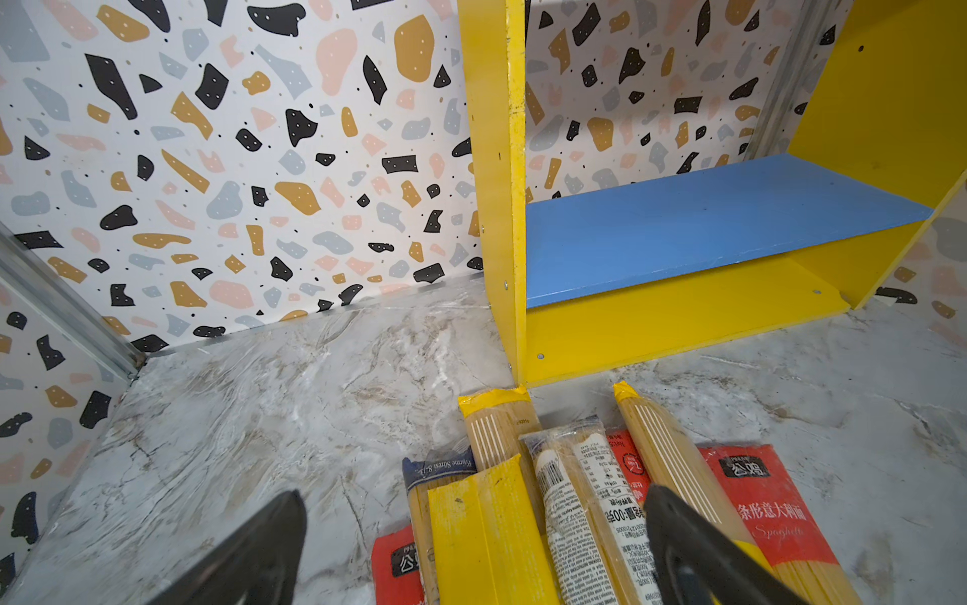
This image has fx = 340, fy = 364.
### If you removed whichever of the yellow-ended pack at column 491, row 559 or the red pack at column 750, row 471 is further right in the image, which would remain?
The yellow-ended pack

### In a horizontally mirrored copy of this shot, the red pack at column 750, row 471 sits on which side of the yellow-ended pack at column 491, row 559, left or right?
Left

